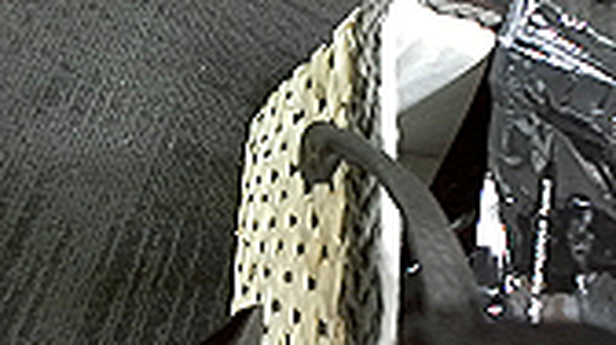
### Which one is farther, camera-wise: the point at (496, 56) or the dark carpet floor located at (111, 152)?
The dark carpet floor located at (111, 152).

### Depth estimate for the point at (188, 27), please. Give it in centimetres.
28.8 cm.

### delta depth the point at (152, 302) vs the woven beige basket located at (302, 229) (centimetres)?
7.0 cm.

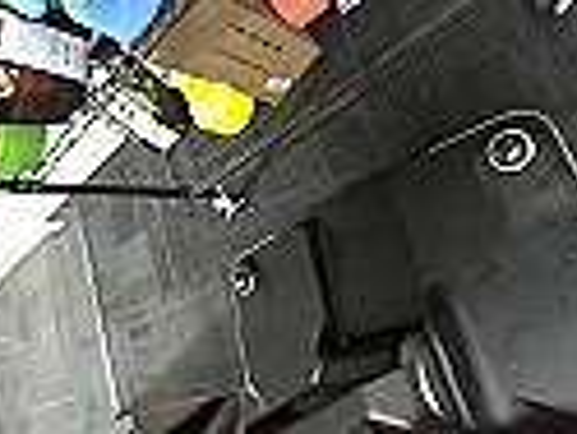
### Which one is farther, camera-wise: the floor located at (390, 122) or the point at (533, 362)?
The floor located at (390, 122).

### Depth estimate for the point at (482, 177), please. Give it in centimetres.
53.8 cm.

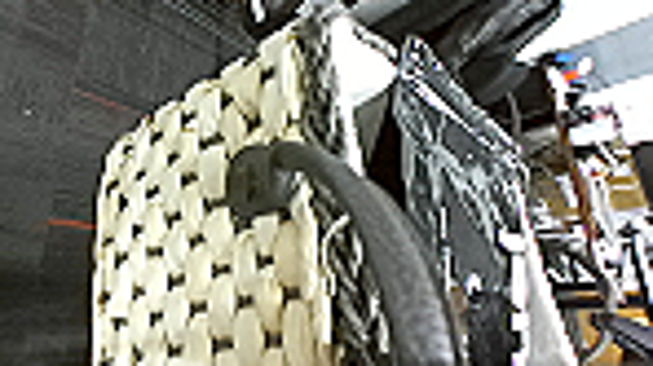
### Which one is farther, camera-wise: the point at (580, 143) or the point at (63, 244)?
The point at (580, 143).

### Depth estimate for the point at (633, 174), please. Give it in centimetres.
206.2 cm.

